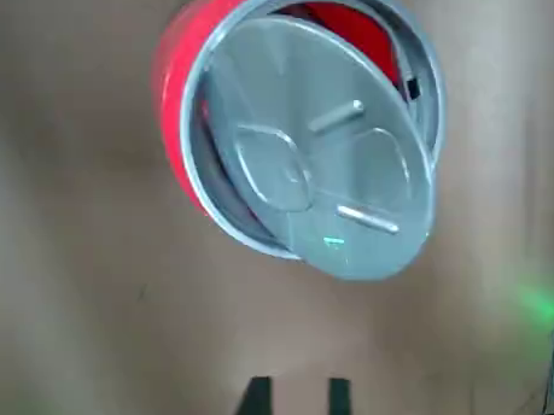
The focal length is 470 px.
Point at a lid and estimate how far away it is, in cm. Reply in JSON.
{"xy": [322, 151], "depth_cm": 25.5}
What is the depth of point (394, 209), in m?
0.251
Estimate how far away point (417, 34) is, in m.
0.273
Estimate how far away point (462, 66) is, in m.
0.517
